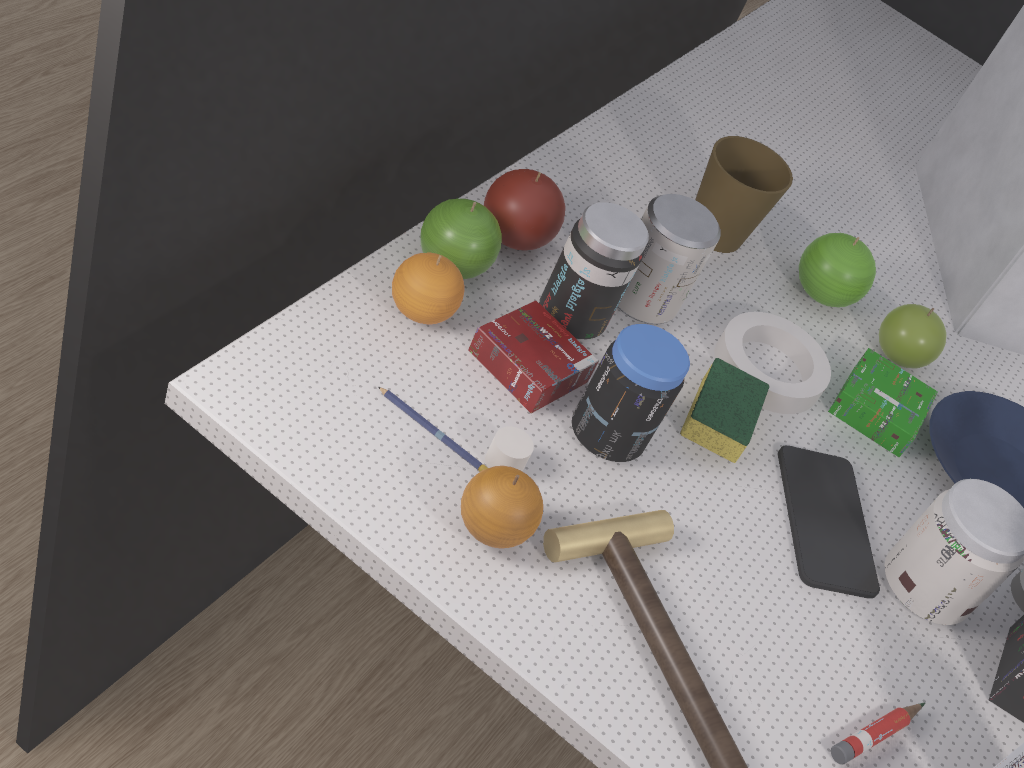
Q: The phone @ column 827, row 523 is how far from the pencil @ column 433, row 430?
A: 36.3 centimetres.
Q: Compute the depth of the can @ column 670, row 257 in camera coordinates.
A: 124.9 centimetres.
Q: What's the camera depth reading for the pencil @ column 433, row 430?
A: 112.6 centimetres.
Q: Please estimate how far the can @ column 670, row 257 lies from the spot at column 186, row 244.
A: 43.6 centimetres.
